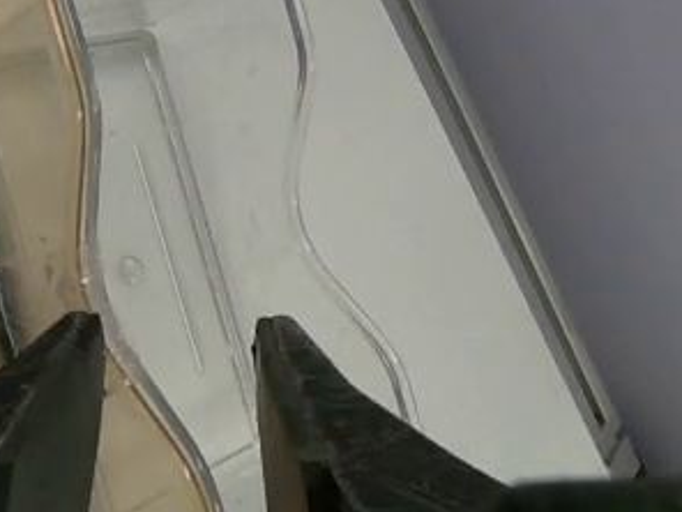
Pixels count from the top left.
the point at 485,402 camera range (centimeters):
40.7
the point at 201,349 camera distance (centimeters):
29.3
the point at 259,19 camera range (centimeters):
33.3
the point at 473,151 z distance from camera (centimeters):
44.2
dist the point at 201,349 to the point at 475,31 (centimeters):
23.2
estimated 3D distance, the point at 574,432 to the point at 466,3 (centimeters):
21.2
